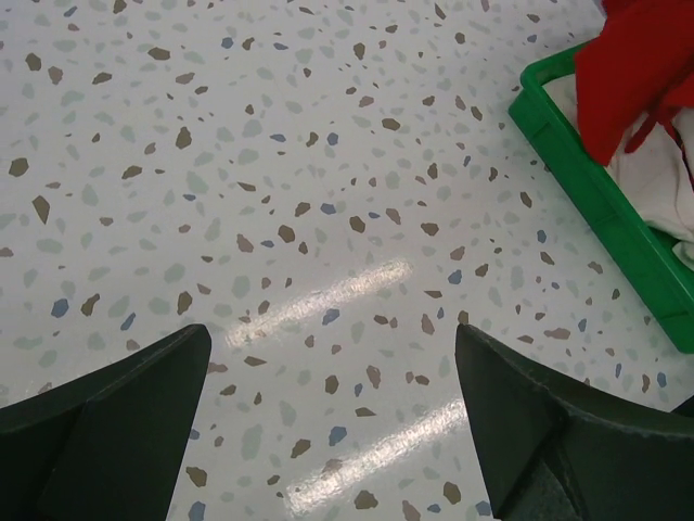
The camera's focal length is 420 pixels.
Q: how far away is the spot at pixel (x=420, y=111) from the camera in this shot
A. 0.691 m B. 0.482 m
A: B
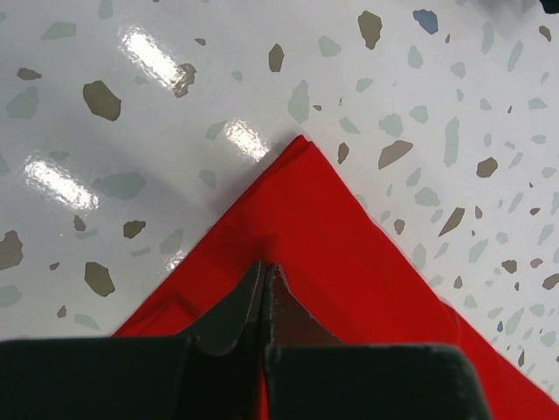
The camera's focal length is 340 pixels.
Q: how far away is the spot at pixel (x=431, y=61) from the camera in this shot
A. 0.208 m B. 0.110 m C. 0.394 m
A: A
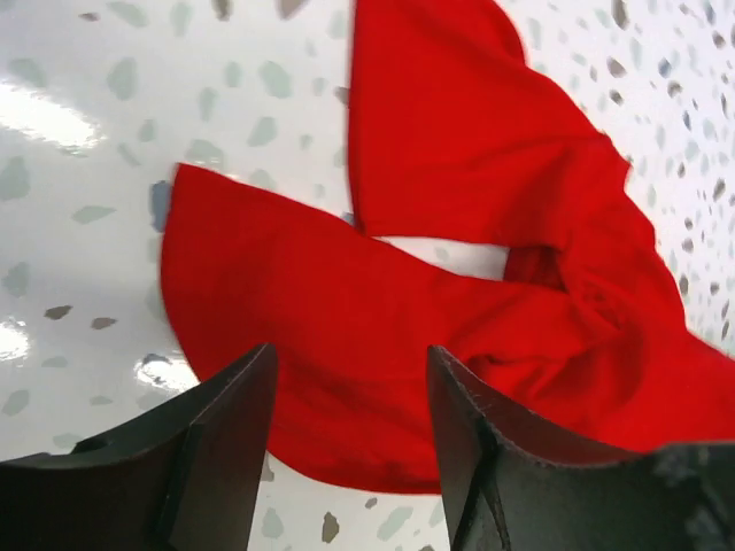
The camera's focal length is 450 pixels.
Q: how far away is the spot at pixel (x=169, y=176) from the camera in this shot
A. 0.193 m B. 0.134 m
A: A
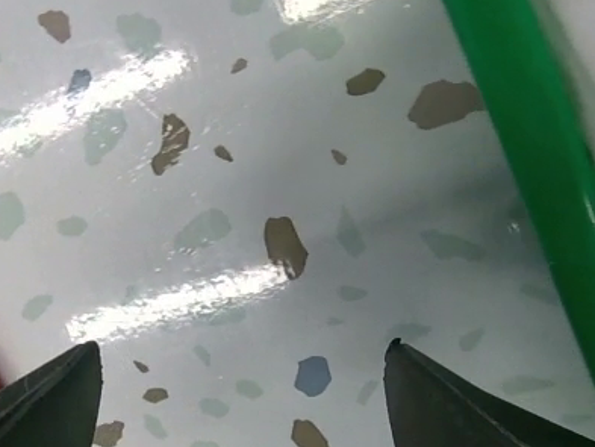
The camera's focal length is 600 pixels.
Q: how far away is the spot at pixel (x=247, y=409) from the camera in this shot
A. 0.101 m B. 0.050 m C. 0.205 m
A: C
